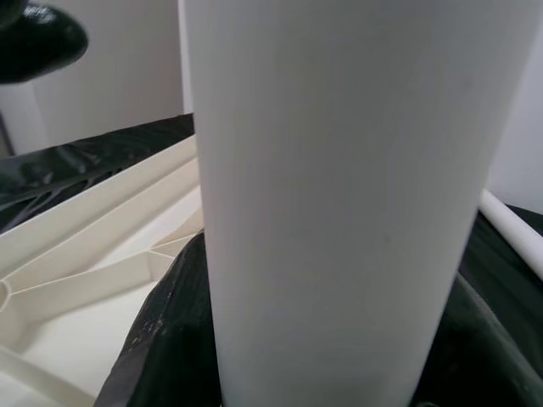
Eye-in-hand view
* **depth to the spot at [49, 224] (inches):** 12.4
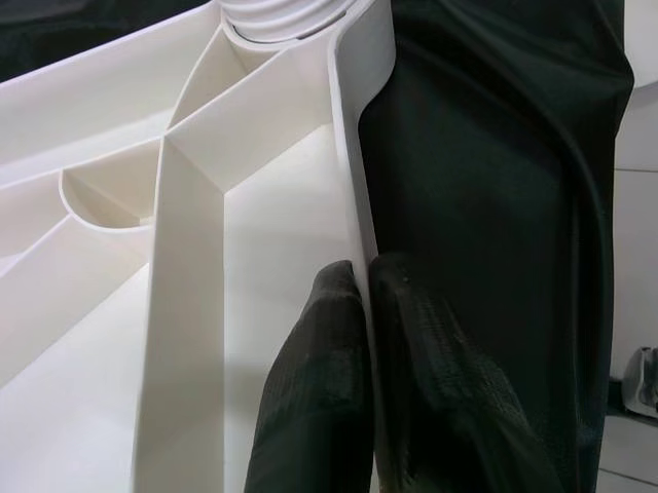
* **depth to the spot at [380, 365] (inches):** 3.1
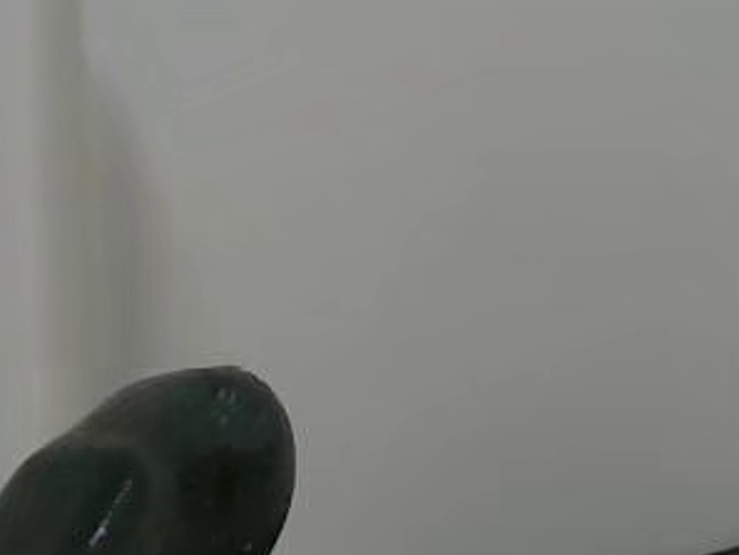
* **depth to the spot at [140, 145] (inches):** 20.6
